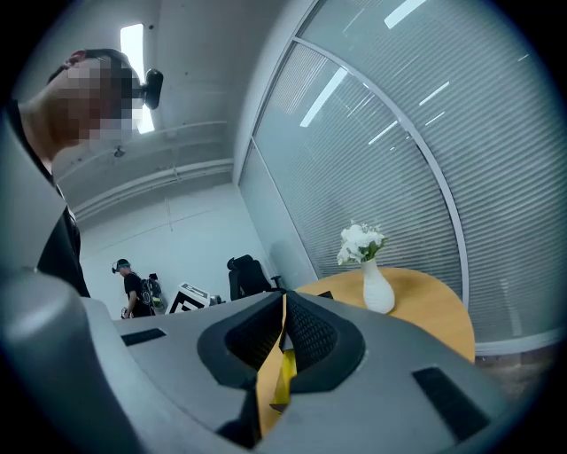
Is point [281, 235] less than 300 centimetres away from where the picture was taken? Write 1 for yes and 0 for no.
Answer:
1
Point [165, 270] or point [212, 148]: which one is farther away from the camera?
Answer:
point [212, 148]
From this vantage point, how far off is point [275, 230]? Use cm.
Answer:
~162 centimetres
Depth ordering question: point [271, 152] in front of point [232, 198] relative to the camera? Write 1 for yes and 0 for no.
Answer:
1
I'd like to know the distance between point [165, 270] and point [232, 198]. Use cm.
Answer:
~169 centimetres
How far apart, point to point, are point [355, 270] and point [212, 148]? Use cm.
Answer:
~294 centimetres
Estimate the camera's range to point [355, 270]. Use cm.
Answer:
~78 centimetres
